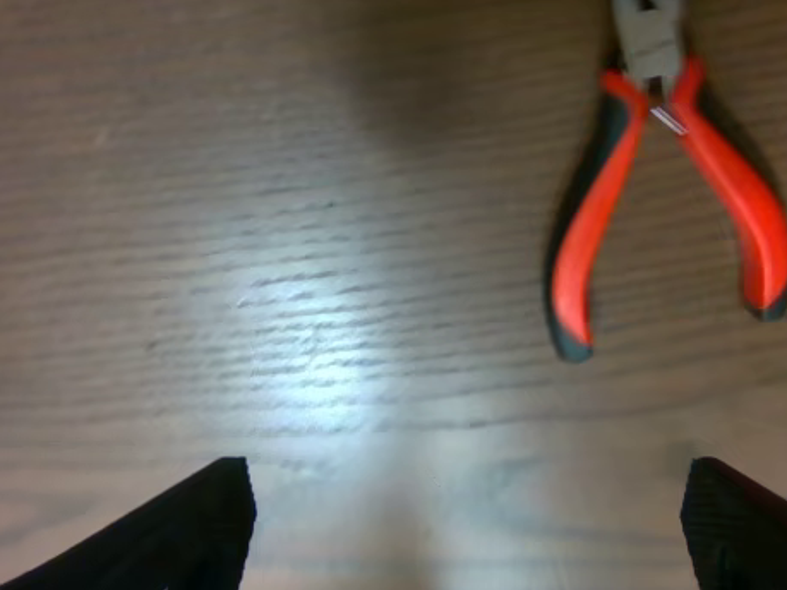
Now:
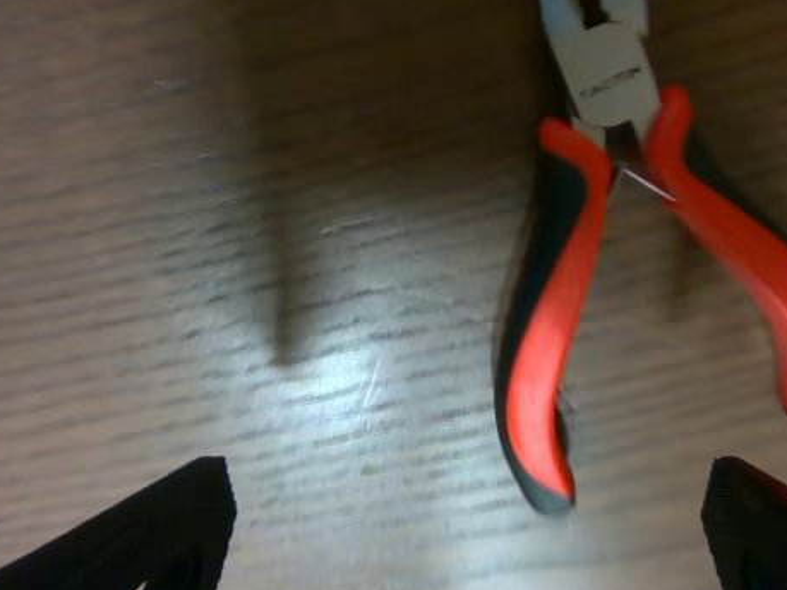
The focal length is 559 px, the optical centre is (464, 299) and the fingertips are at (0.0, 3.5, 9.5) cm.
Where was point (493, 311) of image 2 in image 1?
[549, 207]
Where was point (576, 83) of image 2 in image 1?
[629, 46]
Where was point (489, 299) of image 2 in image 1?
[548, 197]
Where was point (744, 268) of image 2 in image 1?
[726, 186]
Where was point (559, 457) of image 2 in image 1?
[585, 319]
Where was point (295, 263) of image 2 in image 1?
[413, 156]
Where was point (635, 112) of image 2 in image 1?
[665, 70]
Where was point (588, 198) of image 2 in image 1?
[628, 126]
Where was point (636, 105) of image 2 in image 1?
[666, 66]
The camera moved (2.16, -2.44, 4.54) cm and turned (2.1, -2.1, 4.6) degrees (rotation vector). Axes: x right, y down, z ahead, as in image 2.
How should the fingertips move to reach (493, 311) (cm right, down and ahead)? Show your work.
Same point in image 1: (549, 207)
Lens distortion: small
With the camera's turn undone = (549, 207) rotated by (-2.1, 2.1, -4.6) degrees = (563, 220)
Disparity in y = 220 - 311 = -91 px
Pixels from centre = 220 - 299 = -79 px
Depth = (focal length * move down - pixels from centre * move ahead) / disparity = (559 * (-2.44) - (-79) * 4.54) / (-91) = (-1363.96 - (-358.66)) / (-91) = -1005.3 / (-91) = 11.0 cm
Right of the camera = (x - centre x) * depth / focal length = (493 - 464) * 11.0 / 559 = 0.6 cm
Down from the camera = (y - centre y) * depth / focal length = (311 - 299) * 11.0 / 559 = 0.2 cm
Offset = (right, down, depth) - fingertips = (0.6, 0.2, 11.0) - (0.0, 3.5, 9.5) = (0.6, -3.3, 1.5) cm
Would the fingertips close on that exact spot? no
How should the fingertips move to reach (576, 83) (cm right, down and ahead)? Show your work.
Same point in image 1: (629, 46)
Lens distortion: small
With the camera's turn undone = (629, 46) rotated by (-2.1, 2.1, -4.6) degrees = (629, 55)
Disparity in x = 629 - 576 = 53 px
Pixels from centre = 629 - 464 = 165 px
Depth = (focal length * move right - pixels from centre * move ahead) / disparity = (559 * 2.16 - 165 * 4.54) / 53 = (1207.44 - 749.1) / 53 = 458.34 / 53 = 8.6 cm
Right of the camera = (x - centre x) * depth / focal length = (576 - 464) * 8.6 / 559 = 1.7 cm
Down from the camera = (y - centre y) * depth / focal length = (83 - 299) * 8.6 / 559 = -3.3 cm
Offset = (right, down, depth) - fingertips = (1.7, -3.3, 8.6) - (0.0, 3.5, 9.5) = (1.7, -6.8, -0.9) cm
Would the fingertips close on that exact spot? no
